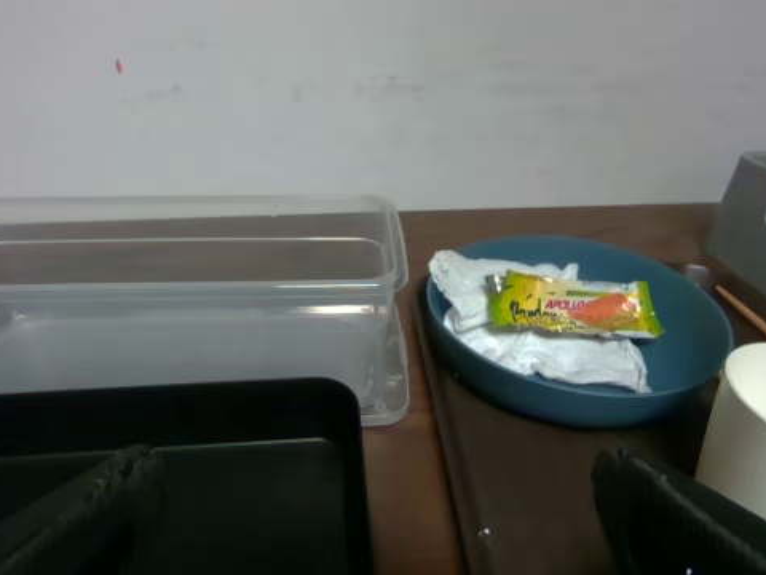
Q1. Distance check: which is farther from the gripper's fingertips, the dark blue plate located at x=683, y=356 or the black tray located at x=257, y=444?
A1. The dark blue plate.

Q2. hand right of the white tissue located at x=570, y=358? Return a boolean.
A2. False

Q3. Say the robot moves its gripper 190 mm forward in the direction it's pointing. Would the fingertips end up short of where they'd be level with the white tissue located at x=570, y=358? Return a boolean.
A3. True

